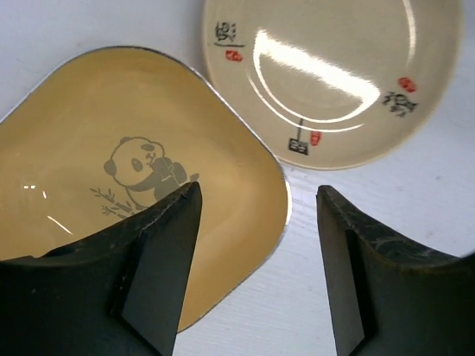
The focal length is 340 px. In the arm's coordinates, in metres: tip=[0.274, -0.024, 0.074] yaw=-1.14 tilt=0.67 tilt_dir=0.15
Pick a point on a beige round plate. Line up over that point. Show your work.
Beige round plate: at (332, 47)
Spot straight below the gripper: (241, 160)
Offset right in the image ≈ 0.056 m
Offset up in the image ≈ 0.065 m
Image right, in the arm's axes = (cos(yaw), sin(yaw)) = (cos(-1.14), sin(-1.14)) = (0.418, -0.909)
Image up, in the arm's axes = (-sin(yaw), cos(yaw)) = (0.909, 0.418)
Move = offset right · image right + offset up · image up = 0.056 · (0.418, -0.909) + 0.065 · (0.909, 0.418) = (0.082, -0.024) m
New position = tip + move = (0.274, -0.024) + (0.082, -0.024) = (0.356, -0.048) m
Distance to move = √(0.082² + (-0.024)²) = 0.085 m
Already lined up (within 0.02 m)? 0.085 ≥ 0.02, so no
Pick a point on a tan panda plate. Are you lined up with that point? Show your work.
Tan panda plate: at (129, 159)
Spot straight below the gripper: (241, 160)
Offset right in the image ≈ -0.063 m
Offset up in the image ≈ 0.004 m
Image right, in the arm's axes = (cos(yaw), sin(yaw)) = (cos(-1.14), sin(-1.14)) = (0.418, -0.909)
Image up, in the arm's axes = (-sin(yaw), cos(yaw)) = (0.909, 0.418)
Move = offset right · image right + offset up · image up = -0.063 · (0.418, -0.909) + 0.004 · (0.909, 0.418) = (-0.023, 0.059) m
New position = tip + move = (0.274, -0.024) + (-0.023, 0.059) = (0.251, 0.035) m
Distance to move = √((-0.023)² + 0.059²) = 0.063 m
Lined up (within 0.02 m)? 0.063 ≥ 0.02, so no
